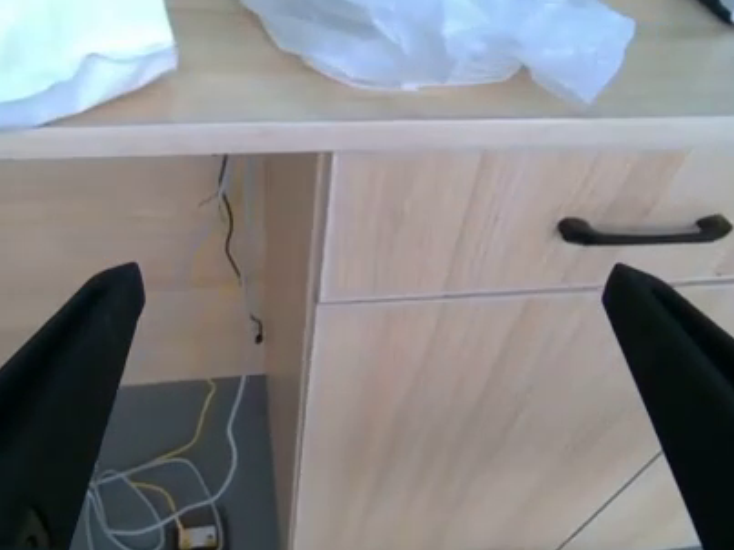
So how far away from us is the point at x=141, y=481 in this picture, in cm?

112.5

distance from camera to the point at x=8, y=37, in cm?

26.4

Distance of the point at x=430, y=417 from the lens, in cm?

58.0

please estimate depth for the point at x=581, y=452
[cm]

71.4

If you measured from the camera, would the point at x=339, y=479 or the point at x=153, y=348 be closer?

point at x=339, y=479

